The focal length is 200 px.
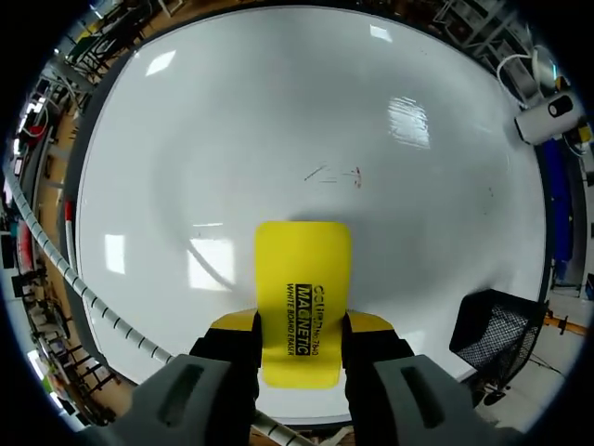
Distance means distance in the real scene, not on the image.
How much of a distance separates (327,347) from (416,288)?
106 mm

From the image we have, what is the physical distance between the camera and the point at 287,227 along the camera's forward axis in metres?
0.093

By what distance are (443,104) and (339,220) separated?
0.203 m

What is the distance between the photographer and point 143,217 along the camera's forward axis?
144 mm

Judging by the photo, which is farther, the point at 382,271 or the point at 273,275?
the point at 382,271

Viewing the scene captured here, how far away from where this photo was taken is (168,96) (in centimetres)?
14.8

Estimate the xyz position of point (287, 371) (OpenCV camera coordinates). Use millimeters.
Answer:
(-9, 83, 91)

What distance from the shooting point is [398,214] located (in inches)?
5.90

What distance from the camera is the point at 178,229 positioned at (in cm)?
14.5

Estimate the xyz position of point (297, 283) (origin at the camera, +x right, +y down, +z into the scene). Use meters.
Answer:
(-0.002, 0.027, 0.092)

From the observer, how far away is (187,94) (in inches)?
5.84

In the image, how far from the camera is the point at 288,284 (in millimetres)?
92

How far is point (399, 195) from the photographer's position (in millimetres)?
150

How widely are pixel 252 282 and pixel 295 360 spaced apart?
0.235 feet

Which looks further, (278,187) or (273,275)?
(278,187)

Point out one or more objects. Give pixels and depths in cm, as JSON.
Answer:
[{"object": "yellow eraser", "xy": [303, 270], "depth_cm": 9.2}]

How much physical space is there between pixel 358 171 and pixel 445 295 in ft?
0.493
